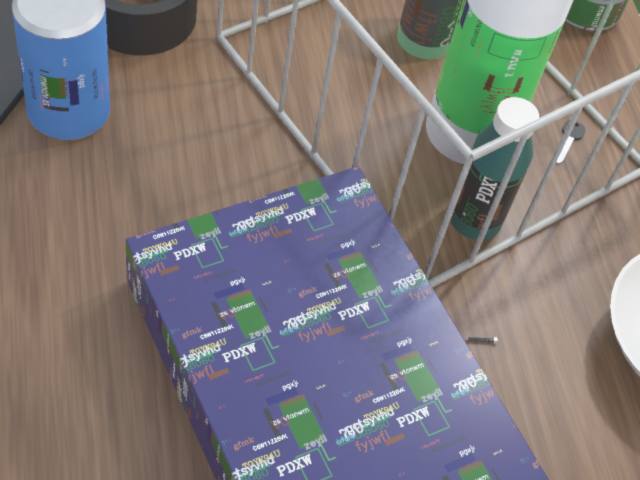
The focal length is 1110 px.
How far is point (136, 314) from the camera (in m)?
0.808
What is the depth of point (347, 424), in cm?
71.6
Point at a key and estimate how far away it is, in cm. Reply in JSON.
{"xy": [574, 136], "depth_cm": 95.4}
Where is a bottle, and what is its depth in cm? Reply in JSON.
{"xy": [494, 171], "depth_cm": 81.3}
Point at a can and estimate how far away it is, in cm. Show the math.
Position in the image: (64, 65)
Edge pixels: (21, 71), (107, 66)
Apparent size = √((107 - 21)² + (71 - 66)²) = 86 px
Actual size ≈ 6.3 cm
Distance = focal length · actual size / apparent size = 1110 · 6.3 / 86 = 81.3 cm
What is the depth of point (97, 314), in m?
0.804
